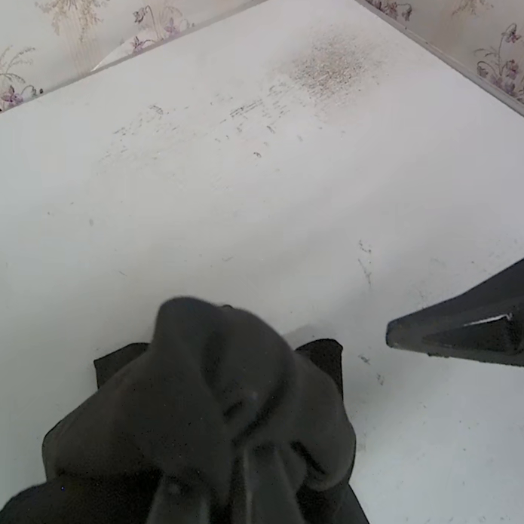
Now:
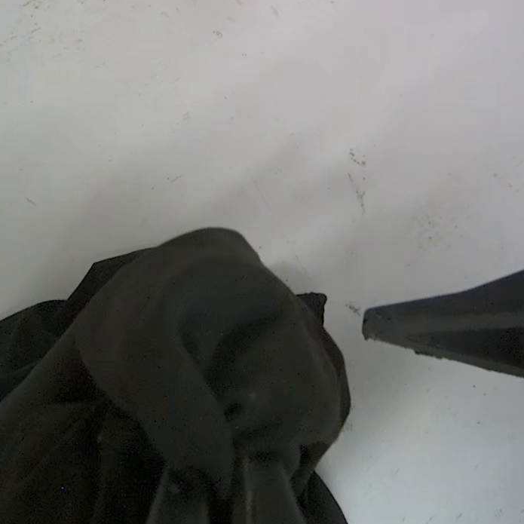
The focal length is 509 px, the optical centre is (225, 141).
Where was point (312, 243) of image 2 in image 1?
[332, 309]
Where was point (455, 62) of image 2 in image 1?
[439, 176]
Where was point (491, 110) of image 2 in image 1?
[468, 213]
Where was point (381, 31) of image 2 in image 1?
[381, 153]
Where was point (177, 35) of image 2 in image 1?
[227, 154]
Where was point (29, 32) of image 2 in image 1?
[119, 152]
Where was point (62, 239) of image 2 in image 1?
[145, 301]
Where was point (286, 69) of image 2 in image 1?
[309, 181]
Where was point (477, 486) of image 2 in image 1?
[465, 498]
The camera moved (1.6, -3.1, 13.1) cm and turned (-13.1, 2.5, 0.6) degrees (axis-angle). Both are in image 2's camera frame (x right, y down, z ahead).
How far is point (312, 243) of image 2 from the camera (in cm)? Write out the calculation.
Same point in image 1: (332, 309)
Lens distortion: small, but non-square pixels can throw off triangulation
Estimated depth ≈ 33.7 cm
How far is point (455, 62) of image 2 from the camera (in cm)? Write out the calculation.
Same point in image 1: (439, 176)
Lens distortion: small
With the camera's turn undone = (439, 176) rotated by (13.1, -2.5, -0.6) degrees = (415, 57)
Shift in x = 415 - 455 = -40 px
Pixels from centre = 415 - 225 = 190 px
Depth = (focal length · move right - pixels from centre · move ahead) / shift = (509 · 1.6 - 190 · 13.1) / (-40) = (814.4 - 2489) / (-40) = -1674.6 / (-40) = 41.9 cm
